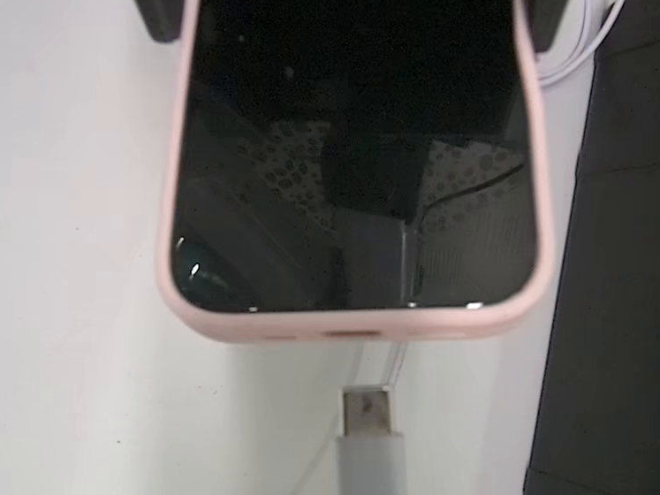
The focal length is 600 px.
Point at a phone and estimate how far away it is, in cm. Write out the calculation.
Location: (358, 201)
Edges: (182, 65), (534, 65)
Apparent span = 534 - 182 = 352 px
True span ~ 7.1 cm
Depth = focal length * true span / apparent span = 600 * 7.1 / 352 = 12.1 cm
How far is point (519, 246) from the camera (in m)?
0.11
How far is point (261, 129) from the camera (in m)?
0.12
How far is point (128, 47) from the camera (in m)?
0.21
